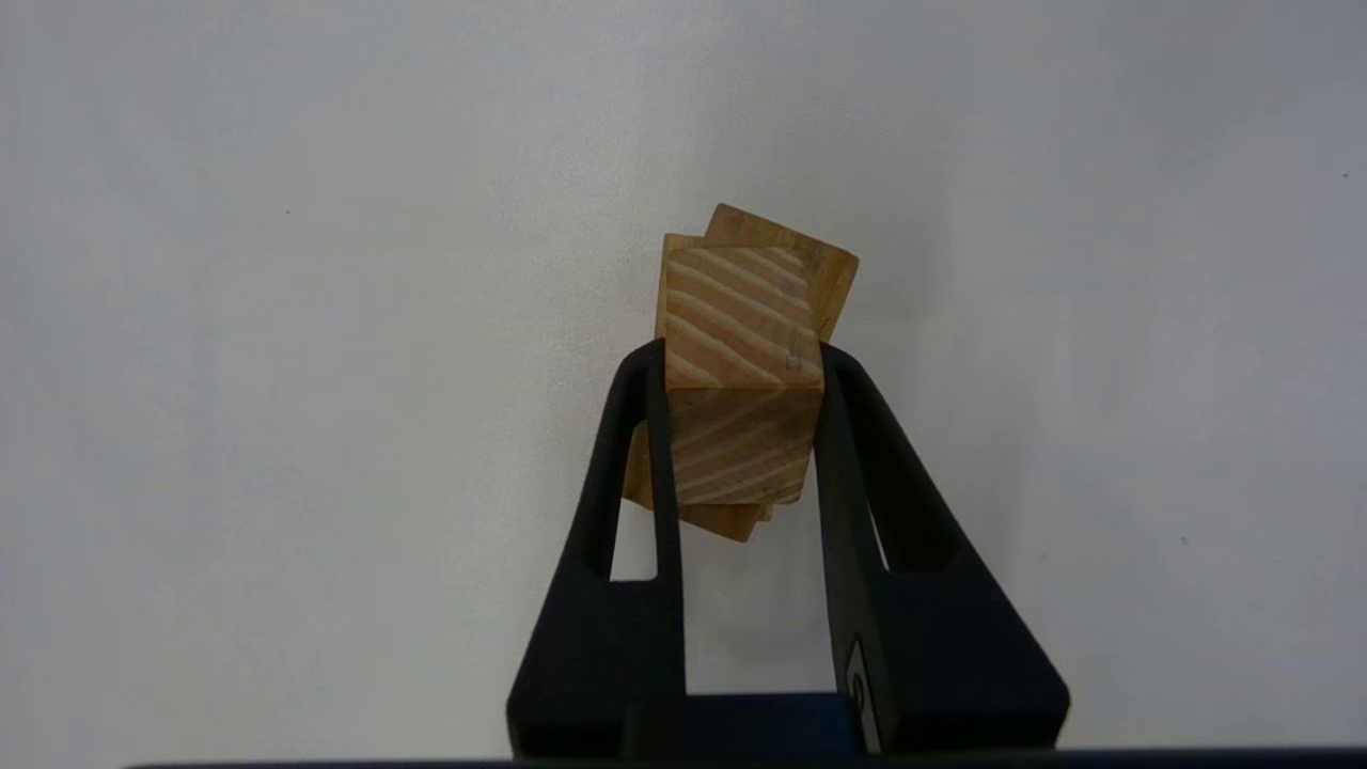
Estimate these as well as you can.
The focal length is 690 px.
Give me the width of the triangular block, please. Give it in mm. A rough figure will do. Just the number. 26
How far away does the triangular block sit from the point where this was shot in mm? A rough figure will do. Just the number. 116
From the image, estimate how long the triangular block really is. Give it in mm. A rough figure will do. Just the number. 49
